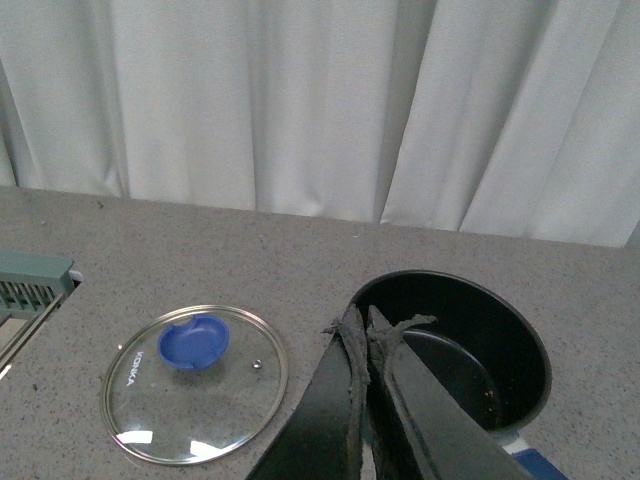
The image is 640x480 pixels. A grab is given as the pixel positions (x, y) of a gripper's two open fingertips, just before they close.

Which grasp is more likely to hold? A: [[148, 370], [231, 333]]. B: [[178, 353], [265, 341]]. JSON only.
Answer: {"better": "A", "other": "finger_hits_object"}

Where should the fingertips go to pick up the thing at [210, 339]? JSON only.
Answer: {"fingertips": [[150, 372], [241, 349]]}

